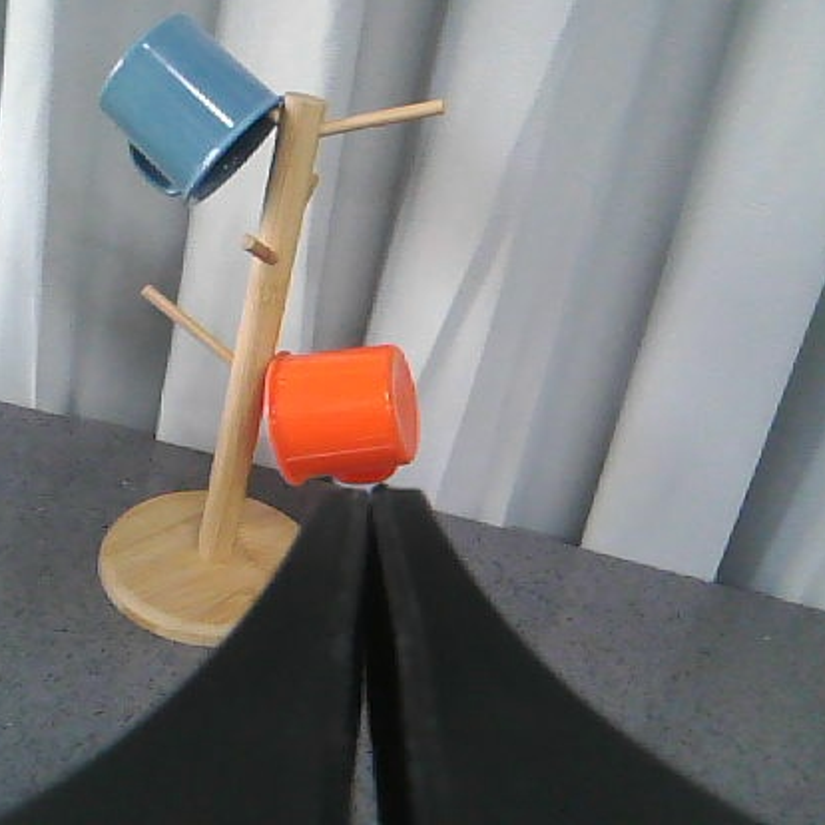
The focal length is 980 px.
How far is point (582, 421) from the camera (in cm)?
69.2
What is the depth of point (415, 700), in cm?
7.0
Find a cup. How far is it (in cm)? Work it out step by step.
Location: (188, 106)
Endpoints: (123, 58), (241, 162)
Span in pixels = √((241 − 123)² + (162 − 58)²) = 157 px
Actual span ≈ 7.5 cm
Distance = focal length × actual span / span in pixels = 980 × 7.5 / 157 = 46.8 cm
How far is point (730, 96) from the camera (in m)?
0.584
